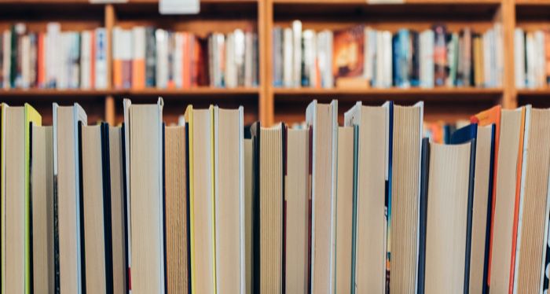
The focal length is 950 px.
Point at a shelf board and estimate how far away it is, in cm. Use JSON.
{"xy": [393, 93], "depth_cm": 343.5}
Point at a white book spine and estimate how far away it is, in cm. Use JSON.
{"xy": [297, 53], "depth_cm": 340.0}
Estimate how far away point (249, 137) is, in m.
1.733
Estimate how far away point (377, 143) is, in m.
1.680
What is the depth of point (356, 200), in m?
1.682
